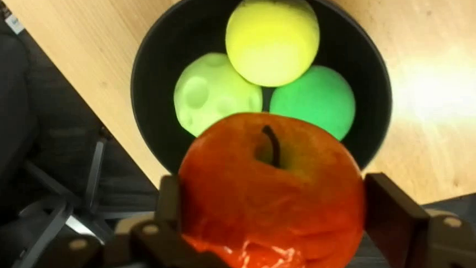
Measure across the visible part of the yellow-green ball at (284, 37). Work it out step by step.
Actual size: about 6.3 cm
Endpoints: (225, 37), (319, 37)
Size in the image = 319 - 225 = 94 px
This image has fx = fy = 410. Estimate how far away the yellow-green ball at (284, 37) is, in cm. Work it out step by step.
Distance from the camera = focal length * actual size / size in the image = 410 * 6.3 / 94 = 27.5 cm
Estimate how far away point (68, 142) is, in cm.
144.9
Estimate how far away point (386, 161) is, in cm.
34.7
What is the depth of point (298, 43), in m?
0.267
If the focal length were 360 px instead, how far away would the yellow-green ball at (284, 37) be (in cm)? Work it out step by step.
Distance from the camera = focal length * actual size / size in the image = 360 * 6.3 / 94 = 24.1 cm
